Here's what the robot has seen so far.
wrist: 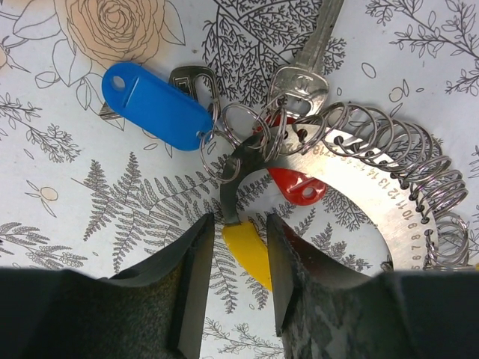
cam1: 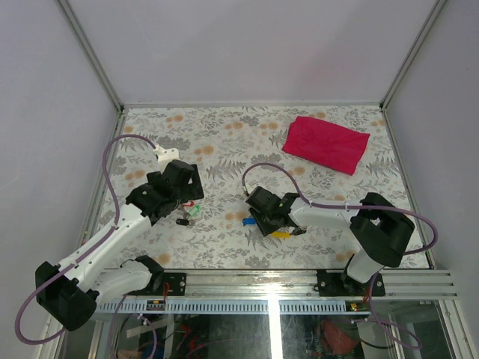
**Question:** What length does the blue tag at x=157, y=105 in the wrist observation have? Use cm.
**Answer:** 4.5 cm

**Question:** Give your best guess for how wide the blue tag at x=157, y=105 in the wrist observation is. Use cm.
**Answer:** 2.2 cm

